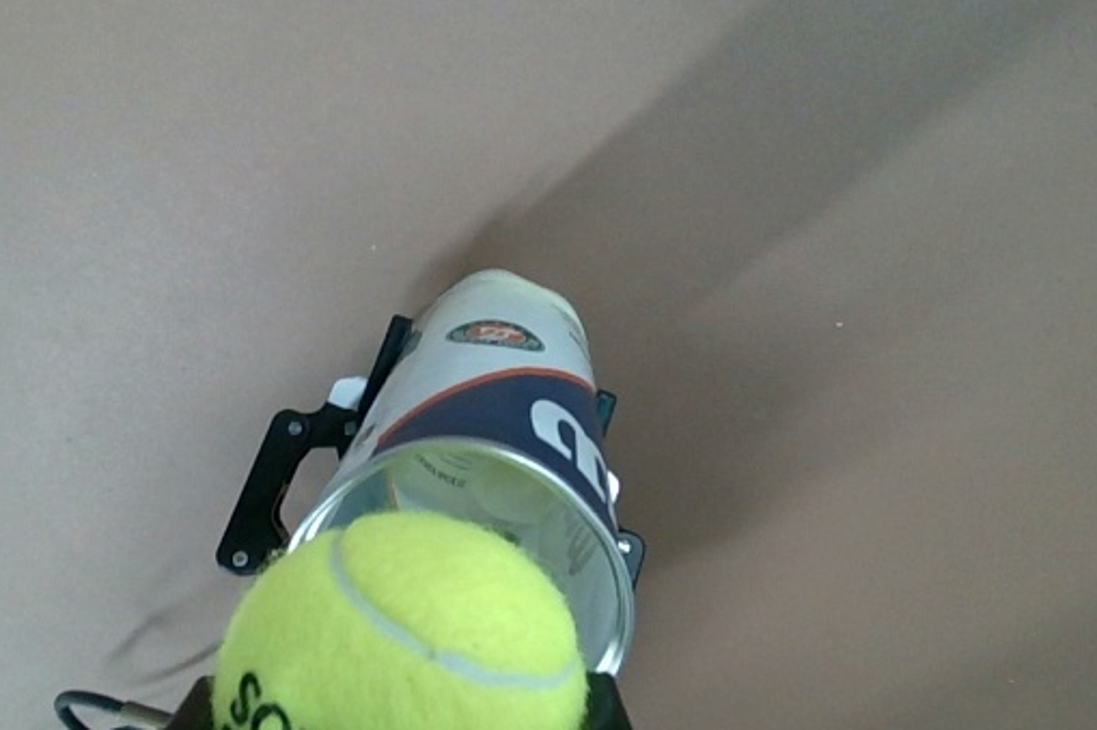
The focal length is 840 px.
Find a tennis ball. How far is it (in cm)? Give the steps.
Position in the image: (399, 685)
Endpoints: (216, 714), (582, 714)
Apparent size = 582 − 216 = 366 px
Physical size ≈ 5.7 cm
Depth = focal length × physical size / apparent size = 840 × 5.7 / 366 = 13.1 cm
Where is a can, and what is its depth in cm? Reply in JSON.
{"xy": [481, 431], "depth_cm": 17.3}
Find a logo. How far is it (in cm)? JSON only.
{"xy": [490, 334], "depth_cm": 24.2}
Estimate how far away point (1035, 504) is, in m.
0.40
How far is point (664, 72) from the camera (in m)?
0.32
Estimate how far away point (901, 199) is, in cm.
33.4
